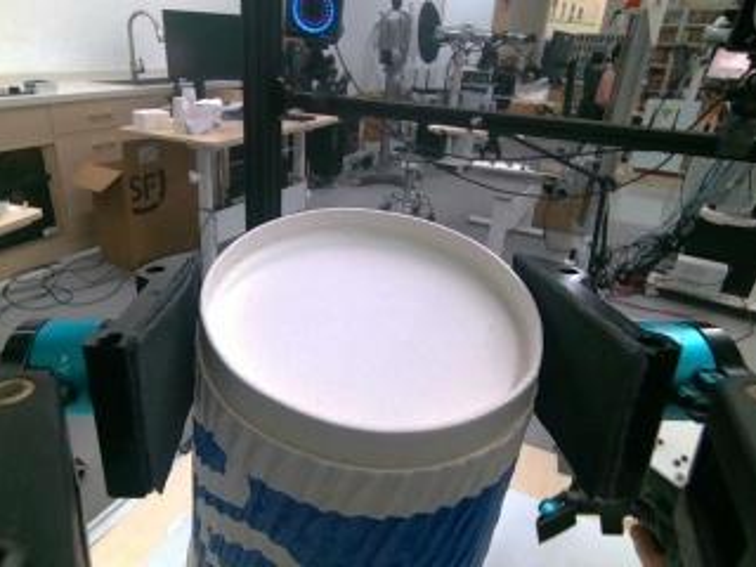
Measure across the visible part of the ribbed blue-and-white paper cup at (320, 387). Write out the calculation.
Physical size ≈ 5.2 cm
Edges: (200, 384), (533, 395)
Size in pixels = √((533 - 200)² + (395 - 384)²) = 333 px
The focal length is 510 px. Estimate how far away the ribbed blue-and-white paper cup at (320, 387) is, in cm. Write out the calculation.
Depth = focal length × physical size / size in pixels = 510 × 5.2 / 333 = 8.0 cm
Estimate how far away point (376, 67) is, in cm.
430.5
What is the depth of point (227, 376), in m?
0.077
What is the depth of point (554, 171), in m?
1.527
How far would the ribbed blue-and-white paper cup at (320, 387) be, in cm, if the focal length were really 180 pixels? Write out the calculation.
Depth = focal length × physical size / size in pixels = 180 × 5.2 / 333 = 2.8 cm
